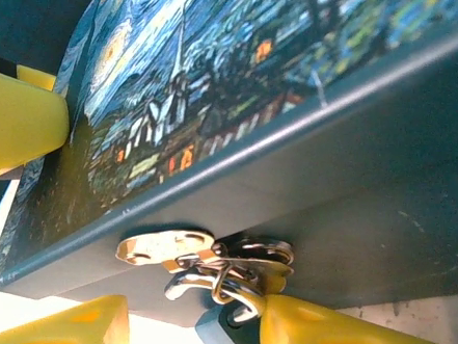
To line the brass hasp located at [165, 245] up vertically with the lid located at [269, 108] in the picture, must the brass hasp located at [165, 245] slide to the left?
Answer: no
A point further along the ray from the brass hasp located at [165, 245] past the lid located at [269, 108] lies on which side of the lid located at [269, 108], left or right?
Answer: right
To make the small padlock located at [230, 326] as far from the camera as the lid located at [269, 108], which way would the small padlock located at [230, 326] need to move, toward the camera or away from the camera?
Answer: toward the camera
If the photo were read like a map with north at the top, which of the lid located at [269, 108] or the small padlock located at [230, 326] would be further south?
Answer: the small padlock
